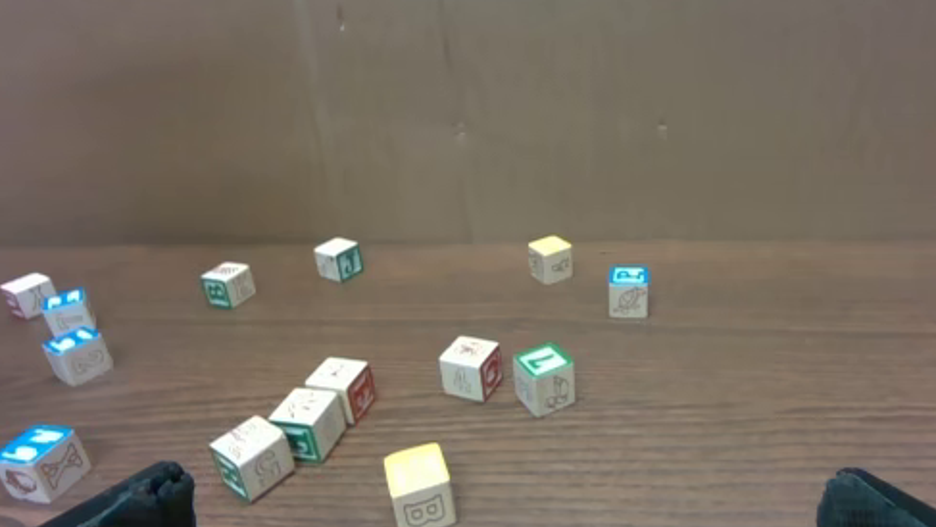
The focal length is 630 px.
[request] Quick check: the blue-faced cube at (39, 464) or the leaf-marked pale cube at (416, 466), which is closer to the claw? Reply in plain English.
[reply] Given the blue-faced cube at (39, 464) and the leaf-marked pale cube at (416, 466), the closer one to the gripper is the leaf-marked pale cube.
